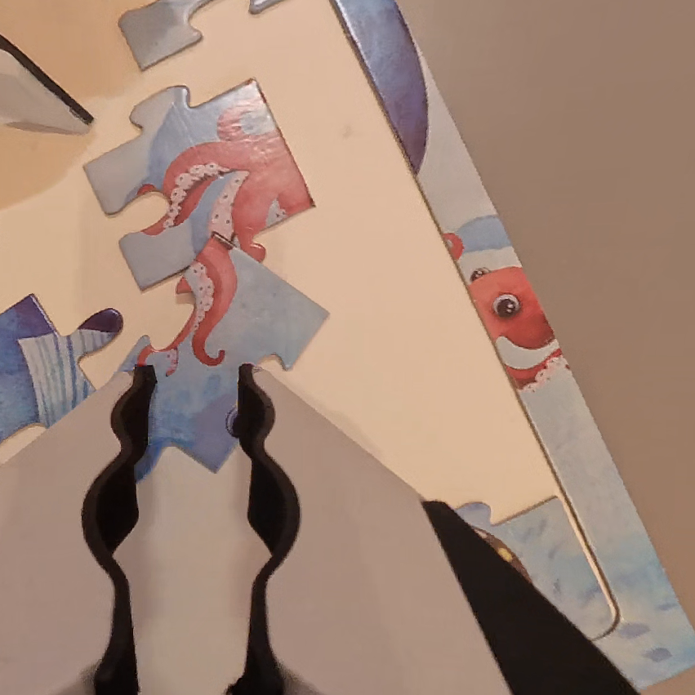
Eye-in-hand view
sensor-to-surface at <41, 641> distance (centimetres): 6.3
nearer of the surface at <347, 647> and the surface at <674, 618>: surface at <347, 647>
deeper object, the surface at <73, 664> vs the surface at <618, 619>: surface at <618, 619>
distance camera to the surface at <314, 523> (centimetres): 8.9
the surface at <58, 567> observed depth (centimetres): 7.3
